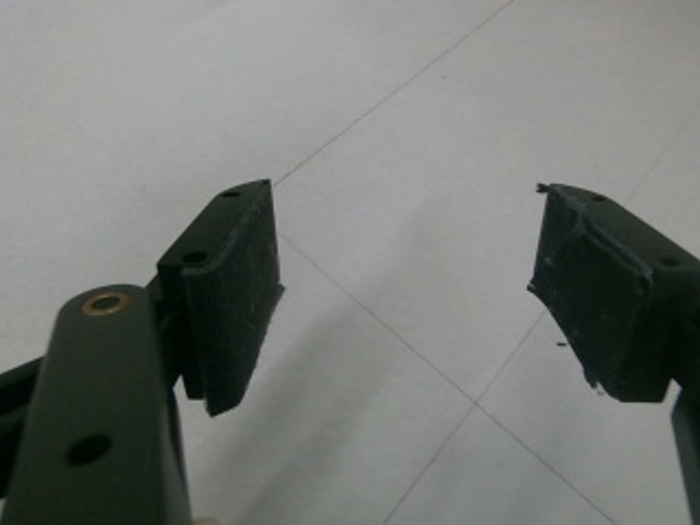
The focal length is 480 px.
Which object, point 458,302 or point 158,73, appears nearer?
point 458,302

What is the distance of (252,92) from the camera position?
17.9cm

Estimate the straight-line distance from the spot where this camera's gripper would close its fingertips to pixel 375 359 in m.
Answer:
0.042

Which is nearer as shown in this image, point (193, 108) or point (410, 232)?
point (410, 232)

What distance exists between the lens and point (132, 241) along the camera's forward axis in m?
0.149

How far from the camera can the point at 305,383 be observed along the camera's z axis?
0.428ft

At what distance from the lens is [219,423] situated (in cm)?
12.5

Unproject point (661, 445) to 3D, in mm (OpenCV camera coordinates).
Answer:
(86, 50, 125)

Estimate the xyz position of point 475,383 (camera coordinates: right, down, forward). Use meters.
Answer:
(0.035, 0.034, 0.131)

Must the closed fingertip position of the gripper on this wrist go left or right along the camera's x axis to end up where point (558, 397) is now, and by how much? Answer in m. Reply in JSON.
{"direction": "right", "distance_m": 0.048}

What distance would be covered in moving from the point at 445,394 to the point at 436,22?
157mm

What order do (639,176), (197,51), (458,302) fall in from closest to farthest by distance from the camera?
1. (458,302)
2. (639,176)
3. (197,51)

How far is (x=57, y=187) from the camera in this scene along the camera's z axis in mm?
157

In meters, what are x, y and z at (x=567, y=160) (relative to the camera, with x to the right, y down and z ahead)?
(0.080, -0.037, 0.169)

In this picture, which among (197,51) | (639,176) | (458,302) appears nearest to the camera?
(458,302)

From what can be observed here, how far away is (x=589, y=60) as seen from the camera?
194 mm

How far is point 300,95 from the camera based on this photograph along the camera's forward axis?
0.180 meters

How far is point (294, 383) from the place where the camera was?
0.130 m

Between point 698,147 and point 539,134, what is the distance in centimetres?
6.3

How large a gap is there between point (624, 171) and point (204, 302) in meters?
0.159

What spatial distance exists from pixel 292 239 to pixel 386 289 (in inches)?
1.33

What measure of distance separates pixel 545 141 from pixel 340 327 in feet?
0.345

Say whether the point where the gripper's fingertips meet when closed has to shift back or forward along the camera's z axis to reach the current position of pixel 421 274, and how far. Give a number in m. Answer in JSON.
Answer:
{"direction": "forward", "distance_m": 0.040}

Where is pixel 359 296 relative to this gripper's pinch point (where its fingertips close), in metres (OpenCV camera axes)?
(-0.008, 0.015, 0.035)

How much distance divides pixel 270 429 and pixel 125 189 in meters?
0.091

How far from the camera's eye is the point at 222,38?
19.3 centimetres
